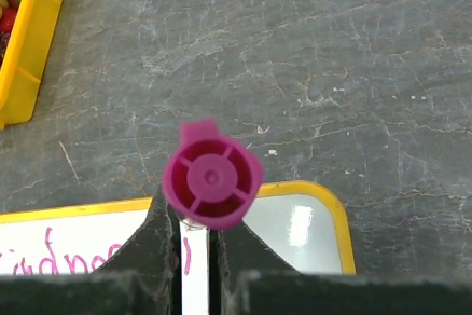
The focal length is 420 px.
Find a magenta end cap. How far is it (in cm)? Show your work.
Pixel: (212, 174)
Endpoints: (171, 157), (256, 191)
Size in pixels = sqrt((256 - 171)^2 + (191 - 157)^2) = 92 px
Real size ≈ 1.8 cm
Depth = focal length * real size / size in pixels = 420 * 1.8 / 92 = 8.2 cm
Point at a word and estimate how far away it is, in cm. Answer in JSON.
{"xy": [47, 265], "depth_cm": 25.4}
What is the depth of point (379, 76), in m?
0.34
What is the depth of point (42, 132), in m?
0.50
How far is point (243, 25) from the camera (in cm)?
42.6
